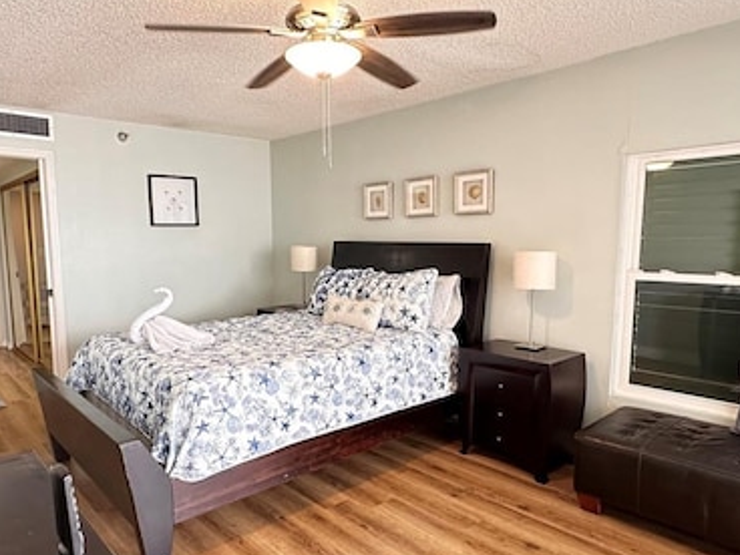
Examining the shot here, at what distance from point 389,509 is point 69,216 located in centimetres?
351

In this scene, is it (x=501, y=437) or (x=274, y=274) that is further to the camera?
(x=274, y=274)

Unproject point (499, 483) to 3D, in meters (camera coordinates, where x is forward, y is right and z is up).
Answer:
(3.04, 0.74, -1.20)

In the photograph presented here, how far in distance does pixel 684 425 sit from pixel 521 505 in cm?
94

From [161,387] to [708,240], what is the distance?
9.80 feet

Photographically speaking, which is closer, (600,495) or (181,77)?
(600,495)

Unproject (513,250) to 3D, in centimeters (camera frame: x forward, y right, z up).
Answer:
(374, 99, 18)

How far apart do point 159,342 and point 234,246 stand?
8.86ft

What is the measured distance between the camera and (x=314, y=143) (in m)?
5.19

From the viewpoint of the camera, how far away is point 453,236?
13.5ft

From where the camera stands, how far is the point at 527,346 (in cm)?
345

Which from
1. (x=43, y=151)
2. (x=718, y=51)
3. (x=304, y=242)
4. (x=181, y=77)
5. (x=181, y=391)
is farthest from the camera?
(x=304, y=242)

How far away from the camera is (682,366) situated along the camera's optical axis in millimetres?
3132

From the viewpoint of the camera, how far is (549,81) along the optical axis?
3.49 meters

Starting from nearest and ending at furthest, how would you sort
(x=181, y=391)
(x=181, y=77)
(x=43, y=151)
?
(x=181, y=391) → (x=181, y=77) → (x=43, y=151)

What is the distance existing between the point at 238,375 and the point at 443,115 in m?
2.63

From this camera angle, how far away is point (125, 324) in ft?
15.5

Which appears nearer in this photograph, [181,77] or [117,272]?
[181,77]

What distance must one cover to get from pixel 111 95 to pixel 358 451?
3009mm

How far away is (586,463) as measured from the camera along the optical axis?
2662mm

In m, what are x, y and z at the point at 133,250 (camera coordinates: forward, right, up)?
(4.72, -2.15, 0.24)

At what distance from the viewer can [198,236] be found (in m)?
5.17

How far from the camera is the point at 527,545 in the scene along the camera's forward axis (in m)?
2.41
